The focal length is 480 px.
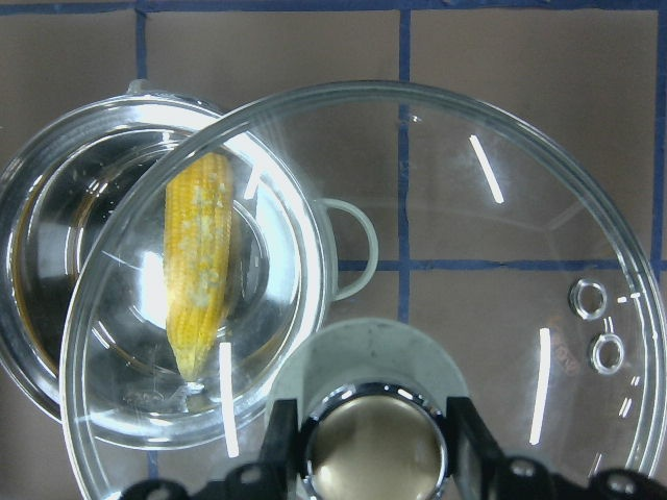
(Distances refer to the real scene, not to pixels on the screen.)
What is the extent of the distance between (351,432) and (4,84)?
487mm

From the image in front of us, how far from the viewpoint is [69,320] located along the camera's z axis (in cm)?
19.0

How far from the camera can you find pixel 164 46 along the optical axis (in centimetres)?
44.3

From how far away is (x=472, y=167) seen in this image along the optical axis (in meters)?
0.446

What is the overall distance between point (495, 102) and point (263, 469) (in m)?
0.412

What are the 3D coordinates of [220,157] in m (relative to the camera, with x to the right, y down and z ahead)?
(-0.087, -0.070, 0.366)

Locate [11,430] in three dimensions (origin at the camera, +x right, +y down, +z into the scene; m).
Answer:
(-0.317, 0.177, 0.471)

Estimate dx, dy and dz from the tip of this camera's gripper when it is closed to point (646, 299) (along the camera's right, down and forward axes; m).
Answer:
(0.111, -0.038, 0.030)

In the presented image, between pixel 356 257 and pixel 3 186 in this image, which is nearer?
pixel 3 186

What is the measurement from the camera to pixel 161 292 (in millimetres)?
362

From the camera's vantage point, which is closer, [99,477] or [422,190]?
[99,477]

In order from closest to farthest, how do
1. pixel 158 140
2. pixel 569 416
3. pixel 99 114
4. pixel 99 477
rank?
pixel 99 477
pixel 99 114
pixel 158 140
pixel 569 416

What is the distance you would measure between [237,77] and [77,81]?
148 mm

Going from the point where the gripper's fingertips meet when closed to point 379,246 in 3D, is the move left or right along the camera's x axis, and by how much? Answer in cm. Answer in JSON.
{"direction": "right", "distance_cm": 3.0}

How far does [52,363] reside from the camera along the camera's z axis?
0.341m

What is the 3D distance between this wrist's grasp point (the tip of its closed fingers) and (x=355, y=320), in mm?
35

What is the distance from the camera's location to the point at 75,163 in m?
0.342

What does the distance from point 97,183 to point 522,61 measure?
14.97 inches

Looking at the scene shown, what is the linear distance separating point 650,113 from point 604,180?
7.4 centimetres

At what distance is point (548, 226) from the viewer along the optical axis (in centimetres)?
44.9

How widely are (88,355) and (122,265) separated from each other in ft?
0.127

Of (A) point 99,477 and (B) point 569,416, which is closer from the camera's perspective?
(A) point 99,477

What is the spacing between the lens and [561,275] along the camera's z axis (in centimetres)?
45.4

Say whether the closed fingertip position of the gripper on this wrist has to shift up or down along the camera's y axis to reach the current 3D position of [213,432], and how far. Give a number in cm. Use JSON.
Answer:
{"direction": "down", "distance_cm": 6.8}

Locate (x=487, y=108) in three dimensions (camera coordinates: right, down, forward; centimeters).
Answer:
(5.7, -5.4, 18.4)

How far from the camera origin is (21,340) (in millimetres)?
334

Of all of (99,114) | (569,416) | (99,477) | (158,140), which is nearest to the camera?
(99,477)
